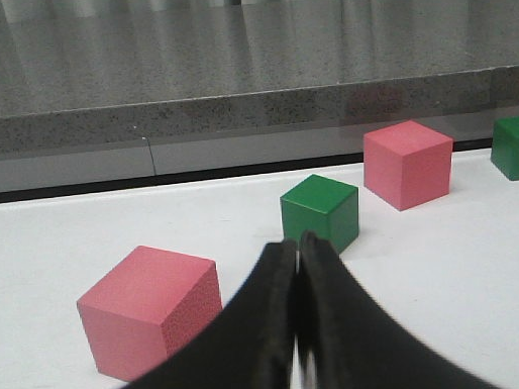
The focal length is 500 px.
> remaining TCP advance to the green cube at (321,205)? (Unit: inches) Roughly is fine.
10in.
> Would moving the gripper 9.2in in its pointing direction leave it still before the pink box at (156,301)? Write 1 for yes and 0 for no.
0
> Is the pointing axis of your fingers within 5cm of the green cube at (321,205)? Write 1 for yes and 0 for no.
0
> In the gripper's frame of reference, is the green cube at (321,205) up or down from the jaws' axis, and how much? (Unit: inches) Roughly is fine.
4in down.
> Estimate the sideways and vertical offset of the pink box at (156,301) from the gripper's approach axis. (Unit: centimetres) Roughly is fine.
8cm to the left; 11cm down.
